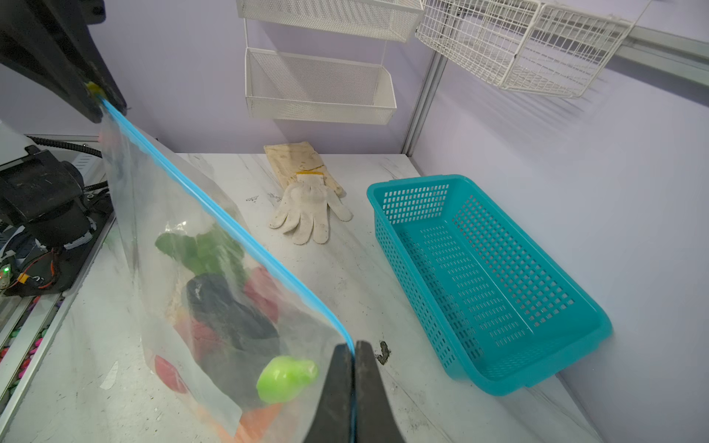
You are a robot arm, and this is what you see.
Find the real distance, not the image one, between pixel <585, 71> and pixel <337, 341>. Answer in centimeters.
Straight line: 48.3 centimeters.
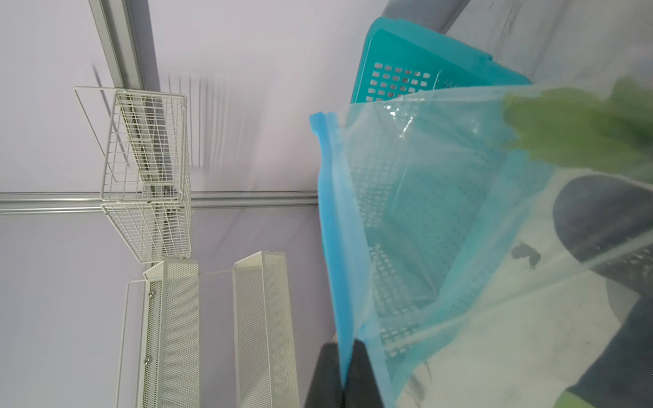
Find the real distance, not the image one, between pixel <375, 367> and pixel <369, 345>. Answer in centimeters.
Straight line: 0.5 centimeters.
